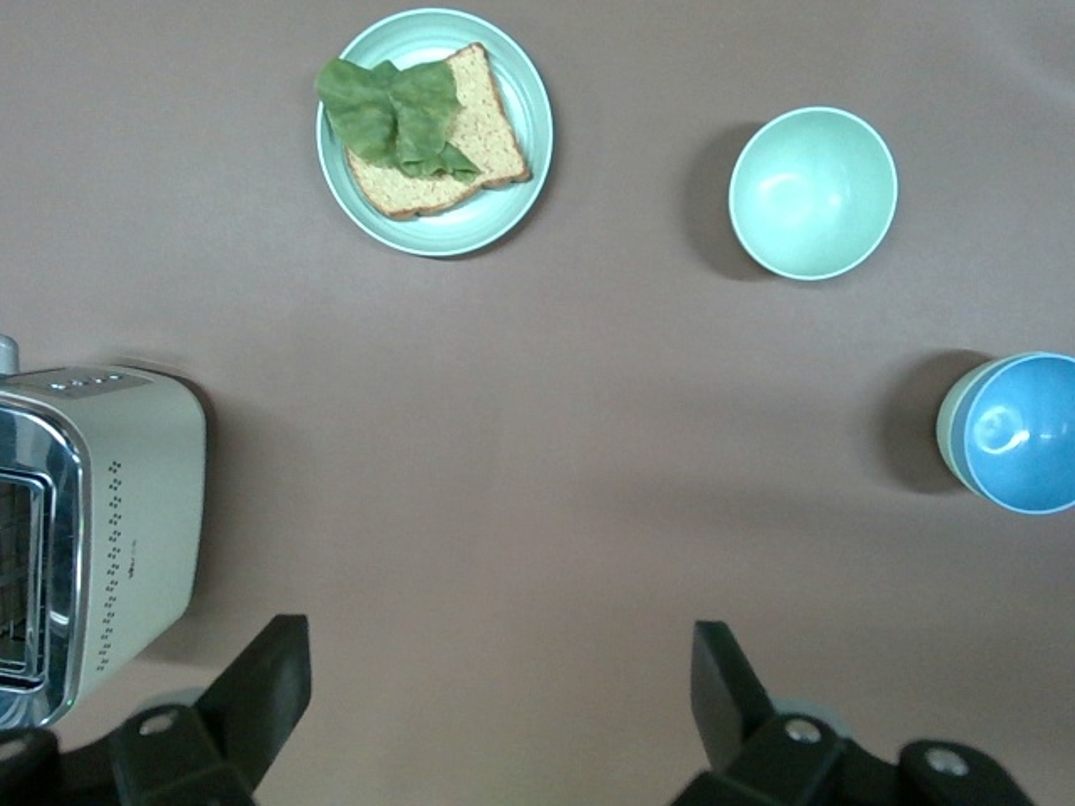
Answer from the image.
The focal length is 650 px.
Query: would the green bowl at pixel <812, 197> be more than 13 in across
Yes or no?
Result: no
Query: Need depth of the green bowl at pixel <812, 197> from the camera. I need it in inches.
Result: 22.1 in
Query: Distance between the green bowl at pixel <812, 197> and the blue bowl at pixel <1005, 420> please
I need it in inches.
Result: 10.5 in
